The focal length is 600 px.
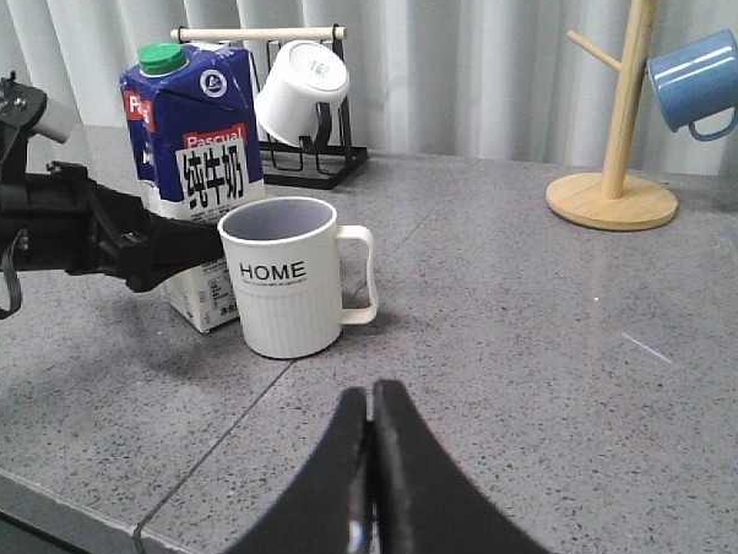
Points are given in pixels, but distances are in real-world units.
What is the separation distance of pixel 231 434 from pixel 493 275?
0.269 metres

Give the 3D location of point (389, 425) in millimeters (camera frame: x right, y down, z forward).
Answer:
(3, 23, 95)

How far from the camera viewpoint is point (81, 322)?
497mm

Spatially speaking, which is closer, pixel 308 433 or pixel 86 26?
pixel 308 433

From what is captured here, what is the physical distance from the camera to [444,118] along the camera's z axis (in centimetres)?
84.7

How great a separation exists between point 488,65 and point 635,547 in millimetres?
622

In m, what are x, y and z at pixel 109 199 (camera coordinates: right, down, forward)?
(-0.169, -0.051, 0.392)

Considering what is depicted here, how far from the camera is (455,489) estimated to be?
0.078 metres

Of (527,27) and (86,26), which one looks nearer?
(527,27)

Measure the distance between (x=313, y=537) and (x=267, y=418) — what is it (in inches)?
12.92

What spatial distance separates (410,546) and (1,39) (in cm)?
133.1

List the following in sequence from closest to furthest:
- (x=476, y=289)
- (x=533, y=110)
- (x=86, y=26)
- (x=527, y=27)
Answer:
(x=476, y=289) < (x=527, y=27) < (x=533, y=110) < (x=86, y=26)

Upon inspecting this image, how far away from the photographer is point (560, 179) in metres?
0.683

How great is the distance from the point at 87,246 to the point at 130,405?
10.8 centimetres

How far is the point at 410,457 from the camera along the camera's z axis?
0.086 meters

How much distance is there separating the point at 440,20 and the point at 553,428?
595 mm

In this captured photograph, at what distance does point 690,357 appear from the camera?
420mm

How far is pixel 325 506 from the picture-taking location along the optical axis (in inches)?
2.93

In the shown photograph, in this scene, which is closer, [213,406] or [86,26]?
[213,406]

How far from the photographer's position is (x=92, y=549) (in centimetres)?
34.2

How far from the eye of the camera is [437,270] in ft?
1.786

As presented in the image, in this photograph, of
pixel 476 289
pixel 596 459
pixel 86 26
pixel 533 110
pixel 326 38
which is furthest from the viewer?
pixel 86 26

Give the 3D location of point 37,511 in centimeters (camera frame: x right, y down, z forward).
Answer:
(-19.2, 13.6, 35.4)
